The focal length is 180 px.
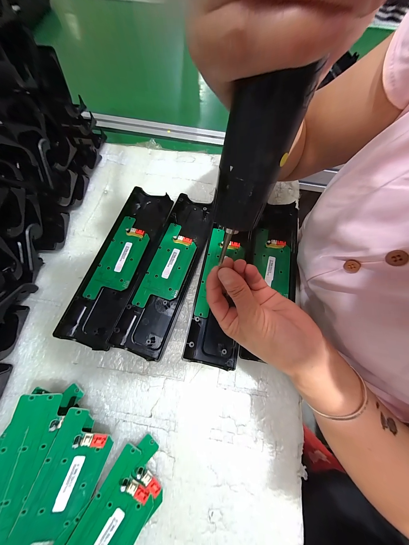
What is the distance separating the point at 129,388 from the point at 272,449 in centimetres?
17.8

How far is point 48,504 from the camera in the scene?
171 millimetres

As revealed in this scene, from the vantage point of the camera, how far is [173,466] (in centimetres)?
19.6

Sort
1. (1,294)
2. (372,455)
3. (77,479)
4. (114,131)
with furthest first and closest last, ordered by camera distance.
1. (114,131)
2. (1,294)
3. (77,479)
4. (372,455)

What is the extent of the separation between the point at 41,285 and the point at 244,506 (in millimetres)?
365

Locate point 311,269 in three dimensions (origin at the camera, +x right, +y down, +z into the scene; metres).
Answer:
(0.116, -0.003, 0.196)

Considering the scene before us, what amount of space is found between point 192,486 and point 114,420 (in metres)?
0.107

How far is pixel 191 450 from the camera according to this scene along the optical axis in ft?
0.657

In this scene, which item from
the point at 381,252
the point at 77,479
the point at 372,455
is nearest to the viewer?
the point at 381,252

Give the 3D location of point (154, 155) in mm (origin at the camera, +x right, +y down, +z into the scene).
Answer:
(-100, -232, 358)

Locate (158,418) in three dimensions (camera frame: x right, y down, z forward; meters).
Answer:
(-0.053, 0.171, 0.211)

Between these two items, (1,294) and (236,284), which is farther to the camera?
(1,294)

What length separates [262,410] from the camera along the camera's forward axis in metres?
0.213

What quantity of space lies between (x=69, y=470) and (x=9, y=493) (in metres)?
0.047

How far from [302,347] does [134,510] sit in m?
0.231

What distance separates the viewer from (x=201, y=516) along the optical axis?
0.183 meters

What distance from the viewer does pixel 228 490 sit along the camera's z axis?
0.621 ft

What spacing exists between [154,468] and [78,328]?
0.598ft

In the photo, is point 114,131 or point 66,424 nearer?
point 66,424

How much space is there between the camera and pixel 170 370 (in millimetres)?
228

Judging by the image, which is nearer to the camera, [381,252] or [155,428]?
[381,252]

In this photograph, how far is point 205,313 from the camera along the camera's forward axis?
23.9cm

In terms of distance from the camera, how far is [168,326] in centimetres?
24.5
